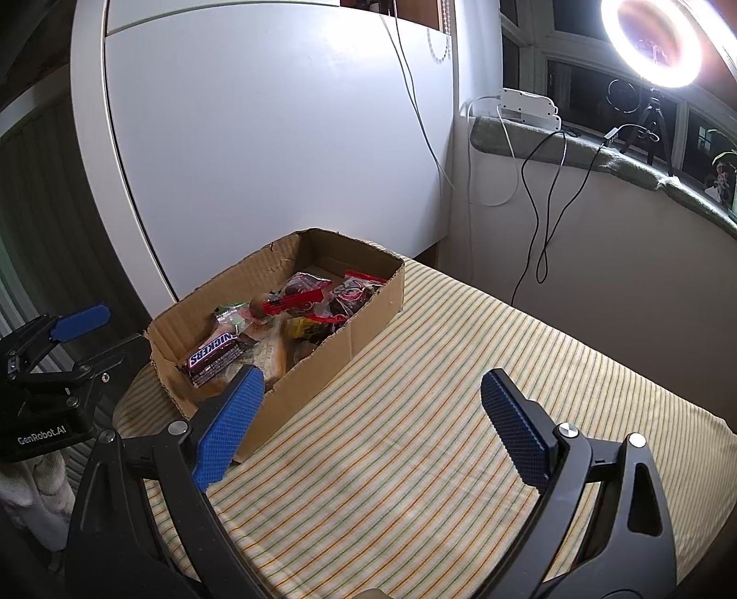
Prompt: Answer this for the image: the spot at (470, 296) closer to the camera than the spot at (438, 479)?
Response: no

Prompt: What's the camera-distance offset of the spot at (584, 170) beyond the spot at (454, 332)? (in mm) Answer in a sentence.
Response: The range offset of the spot at (584, 170) beyond the spot at (454, 332) is 86mm.

Prompt: If I drew a straight line from the spot at (438, 479) to the spot at (277, 290), how long would it be? (in mm) Answer in a sentence.
Response: The distance from the spot at (438, 479) to the spot at (277, 290) is 287mm.

Prompt: What's the depth of the spot at (277, 290) in this frame? (in mm) Answer in a sentence.
Response: The spot at (277, 290) lies at roughly 355mm from the camera.

Prompt: How much more distant than the spot at (346, 139) is the spot at (593, 261)? (in mm) Answer in a sentence.
Response: In this image, the spot at (593, 261) is behind the spot at (346, 139) by roughly 70mm.

Prompt: How far does the spot at (470, 296) sit from the spot at (593, 261)? (in mm) Answer in a sentence.
Response: As the crow flies, the spot at (593, 261) to the spot at (470, 296) is 355mm.

Prompt: Calculate the distance from the spot at (346, 139) to the spot at (584, 170). (in mm) Answer in a sentence.
Response: Between the spot at (346, 139) and the spot at (584, 170), the distance is 434mm.

